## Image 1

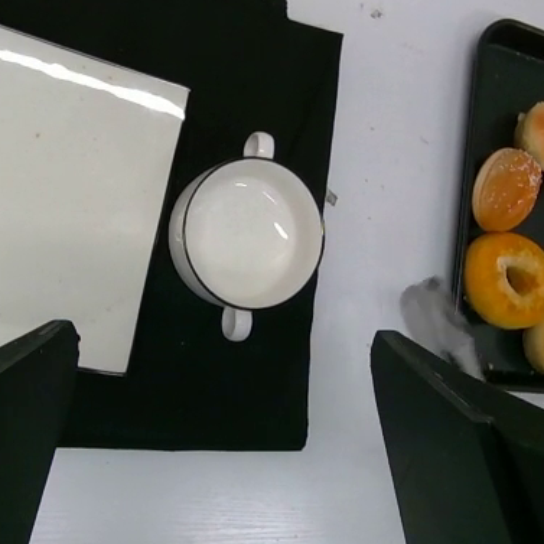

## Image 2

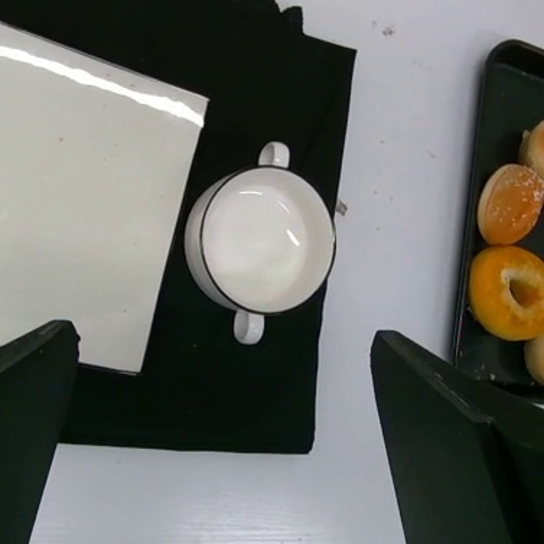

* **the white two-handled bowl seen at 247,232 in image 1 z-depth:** 16.8 inches
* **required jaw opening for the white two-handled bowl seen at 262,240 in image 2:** 4.4 inches
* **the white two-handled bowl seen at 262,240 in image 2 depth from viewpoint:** 17.3 inches
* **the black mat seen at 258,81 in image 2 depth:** 17.9 inches
